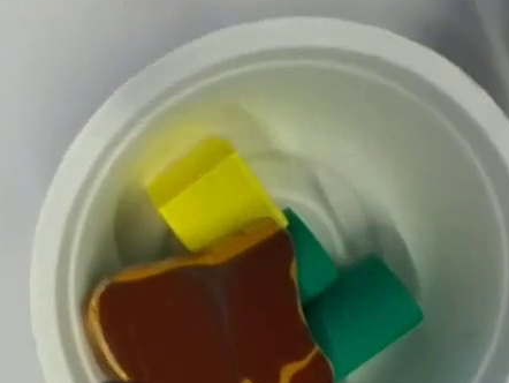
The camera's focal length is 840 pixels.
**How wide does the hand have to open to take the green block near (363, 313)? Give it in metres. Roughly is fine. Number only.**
0.03

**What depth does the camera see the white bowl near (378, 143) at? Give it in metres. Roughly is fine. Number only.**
0.27

